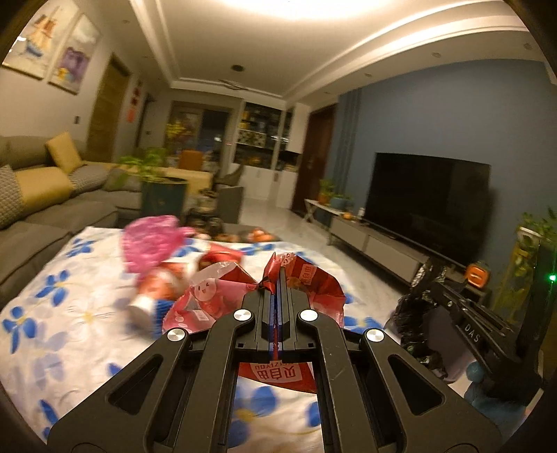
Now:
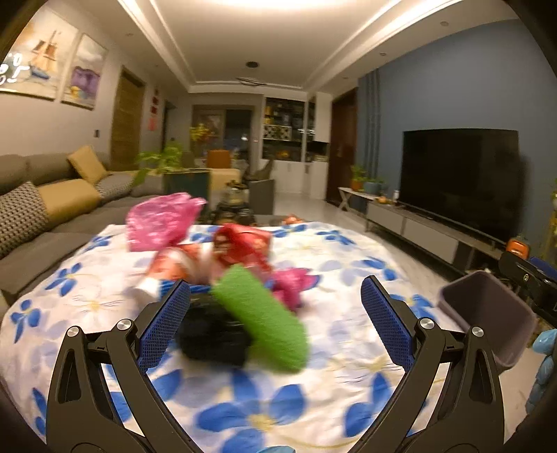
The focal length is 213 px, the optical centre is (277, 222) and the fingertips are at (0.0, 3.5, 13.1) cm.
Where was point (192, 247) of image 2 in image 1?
[177, 267]
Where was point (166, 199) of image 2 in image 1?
[154, 221]
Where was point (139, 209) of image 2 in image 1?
[131, 231]
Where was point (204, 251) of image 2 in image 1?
[188, 271]
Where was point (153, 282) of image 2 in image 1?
[148, 300]
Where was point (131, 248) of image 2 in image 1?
[128, 269]
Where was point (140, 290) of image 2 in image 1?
[135, 307]
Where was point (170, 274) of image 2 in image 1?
[161, 293]
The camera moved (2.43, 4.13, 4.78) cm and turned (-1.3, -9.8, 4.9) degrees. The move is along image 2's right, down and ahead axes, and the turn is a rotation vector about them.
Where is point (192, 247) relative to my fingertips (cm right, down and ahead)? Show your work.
In image 1: (177, 267)
Lens distortion: too large to triangulate
Depth by eye ≈ 29.9 cm
Right of the camera ≈ -12.7 cm
Down from the camera ≈ 3.8 cm
From the fingertips = (right, down, depth) - fingertips = (-12.7, 3.8, 29.9) - (0.0, 3.5, 13.1) = (-12.7, 0.3, 16.8) cm
Between the fingers? no
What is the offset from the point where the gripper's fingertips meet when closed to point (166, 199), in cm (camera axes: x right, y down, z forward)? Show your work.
In image 1: (154, 221)
Lens distortion: too large to triangulate
Depth by eye ≈ 29.6 cm
Right of the camera ≈ -17.2 cm
Down from the camera ≈ -3.5 cm
From the fingertips = (right, down, depth) - fingertips = (-17.2, -3.5, 29.6) - (0.0, 3.5, 13.1) = (-17.2, -7.0, 16.5) cm
Between the fingers? no
